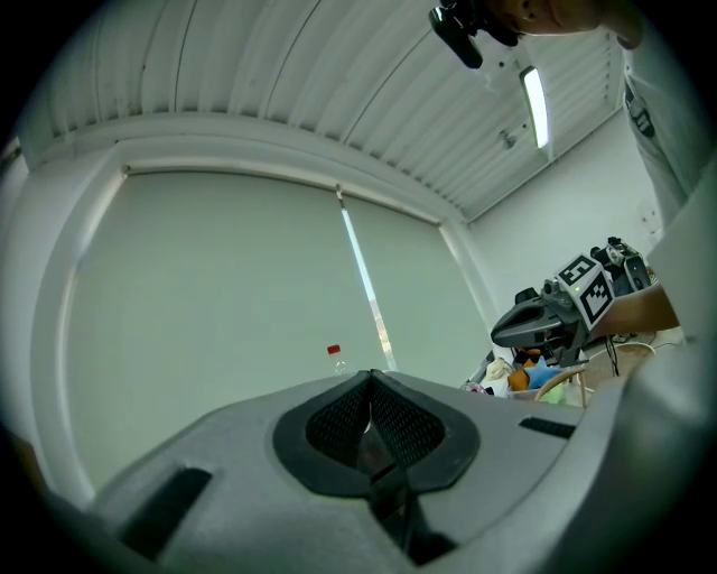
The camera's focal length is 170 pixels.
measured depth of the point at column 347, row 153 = 1.32 meters
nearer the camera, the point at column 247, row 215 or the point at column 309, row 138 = the point at column 247, row 215
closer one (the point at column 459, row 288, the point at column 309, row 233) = the point at column 309, row 233
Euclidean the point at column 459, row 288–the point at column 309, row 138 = 2.22 meters
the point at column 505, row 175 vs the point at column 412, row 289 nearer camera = the point at column 412, row 289
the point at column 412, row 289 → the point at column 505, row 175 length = 2.76 meters
